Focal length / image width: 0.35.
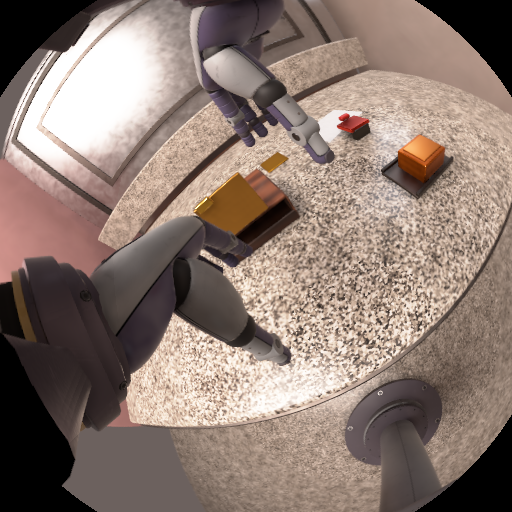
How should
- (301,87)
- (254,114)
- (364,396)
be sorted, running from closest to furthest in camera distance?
(254,114)
(364,396)
(301,87)

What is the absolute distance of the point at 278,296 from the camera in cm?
31.3

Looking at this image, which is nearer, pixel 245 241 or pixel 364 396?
pixel 245 241

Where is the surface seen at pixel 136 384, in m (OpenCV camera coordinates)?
(-0.424, 0.456, 0.430)

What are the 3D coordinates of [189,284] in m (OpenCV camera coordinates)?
(-0.030, 0.013, 0.078)

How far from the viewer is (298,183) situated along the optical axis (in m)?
0.41

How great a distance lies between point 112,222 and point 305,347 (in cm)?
128.6

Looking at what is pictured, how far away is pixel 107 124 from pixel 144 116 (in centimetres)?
25.0

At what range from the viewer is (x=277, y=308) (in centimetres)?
30.4

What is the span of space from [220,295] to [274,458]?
1.38m

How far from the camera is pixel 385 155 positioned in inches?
11.77

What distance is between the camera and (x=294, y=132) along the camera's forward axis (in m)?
0.11

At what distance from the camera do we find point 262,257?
0.37 m

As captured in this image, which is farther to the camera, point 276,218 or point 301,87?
point 301,87

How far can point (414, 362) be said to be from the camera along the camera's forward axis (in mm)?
553

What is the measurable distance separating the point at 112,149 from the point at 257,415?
140.0cm

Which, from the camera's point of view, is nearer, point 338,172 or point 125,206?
point 338,172

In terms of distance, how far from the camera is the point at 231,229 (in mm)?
305

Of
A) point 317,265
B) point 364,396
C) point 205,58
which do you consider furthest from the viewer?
point 364,396

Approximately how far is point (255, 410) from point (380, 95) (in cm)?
103.7

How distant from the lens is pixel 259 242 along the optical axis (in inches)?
14.72

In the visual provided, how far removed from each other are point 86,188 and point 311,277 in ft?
4.80

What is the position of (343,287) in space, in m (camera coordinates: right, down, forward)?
(0.136, 0.049, 0.256)
